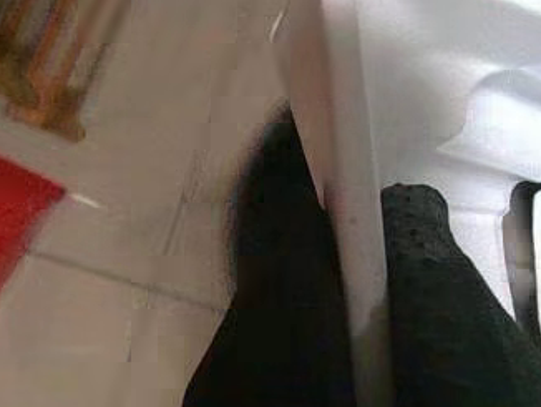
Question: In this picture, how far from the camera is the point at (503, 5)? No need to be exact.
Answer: 9 centimeters

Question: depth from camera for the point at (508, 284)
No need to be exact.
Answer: 13 centimeters

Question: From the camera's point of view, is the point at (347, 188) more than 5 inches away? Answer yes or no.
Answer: no

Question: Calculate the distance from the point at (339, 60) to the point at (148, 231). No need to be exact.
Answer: 63 centimeters

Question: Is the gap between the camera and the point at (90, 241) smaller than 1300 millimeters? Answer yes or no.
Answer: yes

